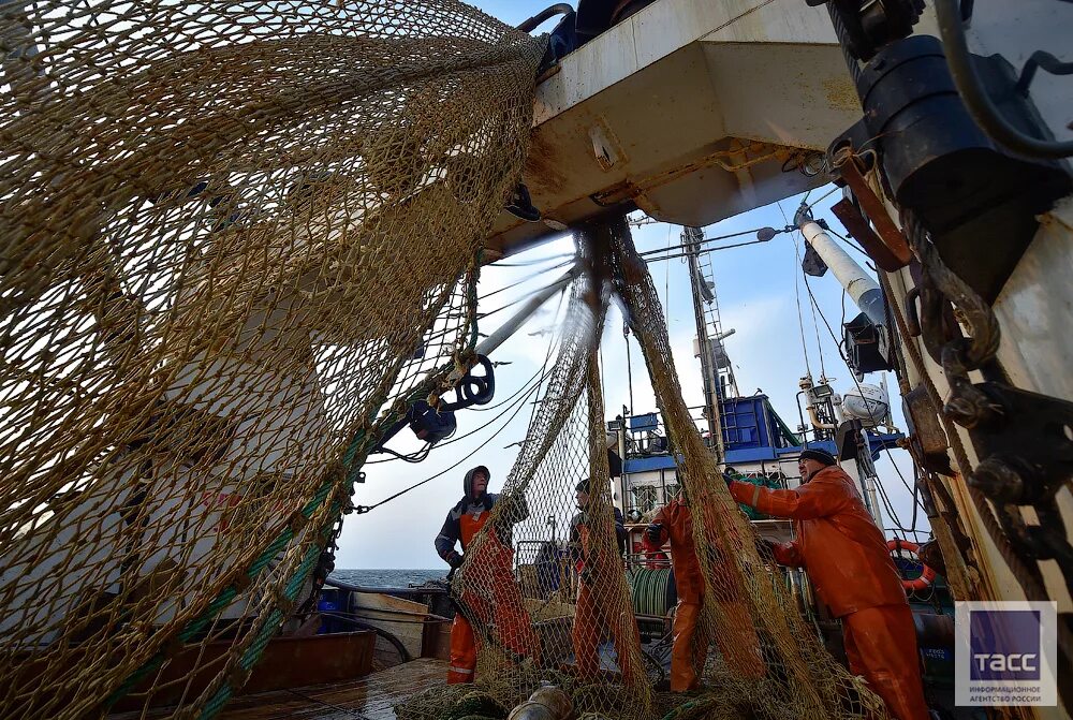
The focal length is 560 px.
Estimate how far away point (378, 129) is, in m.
2.939
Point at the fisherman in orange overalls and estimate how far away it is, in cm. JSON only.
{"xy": [485, 576], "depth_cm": 462.7}
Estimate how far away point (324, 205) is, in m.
2.725
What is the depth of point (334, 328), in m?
2.678
